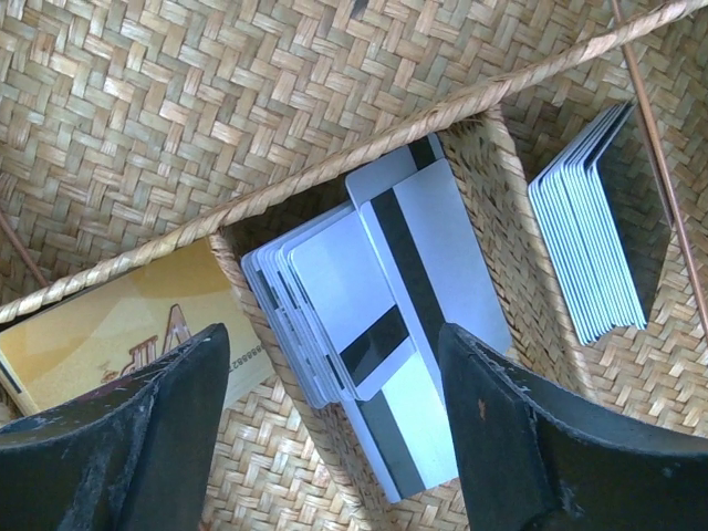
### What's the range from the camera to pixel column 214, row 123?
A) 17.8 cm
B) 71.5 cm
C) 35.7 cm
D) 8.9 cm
A

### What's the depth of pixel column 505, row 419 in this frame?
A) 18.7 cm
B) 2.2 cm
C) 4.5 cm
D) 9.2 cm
D

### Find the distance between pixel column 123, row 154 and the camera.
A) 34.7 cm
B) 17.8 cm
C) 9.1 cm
B

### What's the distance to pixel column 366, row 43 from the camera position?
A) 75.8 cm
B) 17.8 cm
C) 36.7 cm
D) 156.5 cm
B

